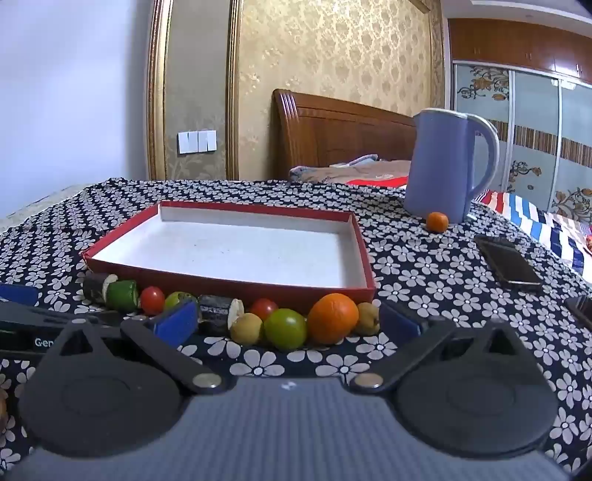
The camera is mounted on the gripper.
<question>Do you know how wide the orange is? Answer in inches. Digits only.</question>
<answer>1.7</answer>
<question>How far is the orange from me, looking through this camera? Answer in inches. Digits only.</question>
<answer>7.8</answer>
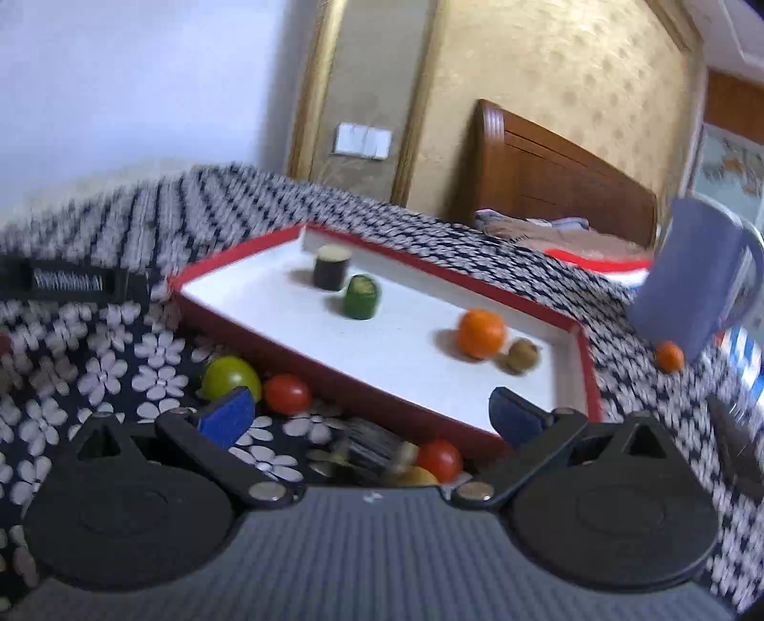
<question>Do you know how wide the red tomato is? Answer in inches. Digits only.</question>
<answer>1.2</answer>
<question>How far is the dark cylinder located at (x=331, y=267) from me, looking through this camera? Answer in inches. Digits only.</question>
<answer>12.6</answer>
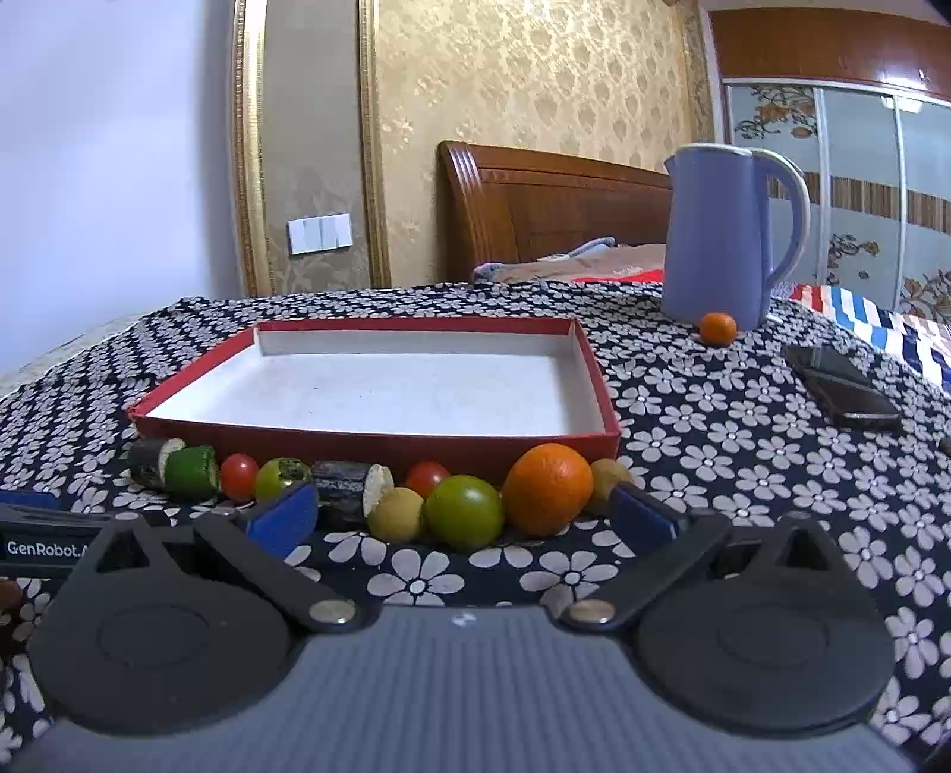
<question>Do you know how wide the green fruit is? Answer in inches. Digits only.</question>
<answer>1.4</answer>
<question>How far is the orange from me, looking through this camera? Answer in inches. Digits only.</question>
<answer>7.1</answer>
